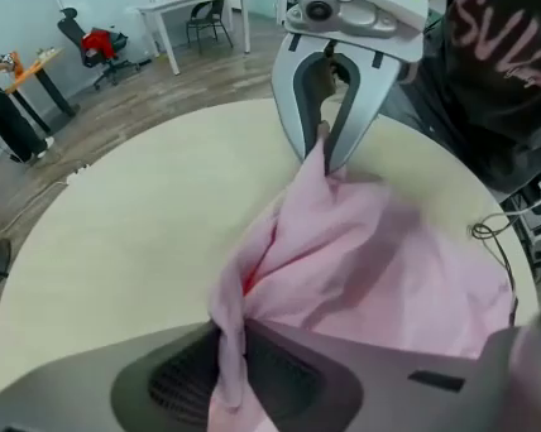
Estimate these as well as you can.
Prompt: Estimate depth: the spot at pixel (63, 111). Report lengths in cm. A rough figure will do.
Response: 132 cm.

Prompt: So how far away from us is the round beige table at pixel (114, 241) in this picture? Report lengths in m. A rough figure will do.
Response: 0.16 m.

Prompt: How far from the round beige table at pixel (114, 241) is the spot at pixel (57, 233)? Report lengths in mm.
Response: 106 mm.

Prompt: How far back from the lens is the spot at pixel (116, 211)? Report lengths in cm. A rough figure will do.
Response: 17 cm.

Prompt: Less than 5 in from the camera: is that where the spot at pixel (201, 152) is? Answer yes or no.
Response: No.

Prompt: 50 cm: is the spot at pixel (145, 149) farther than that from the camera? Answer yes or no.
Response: No.

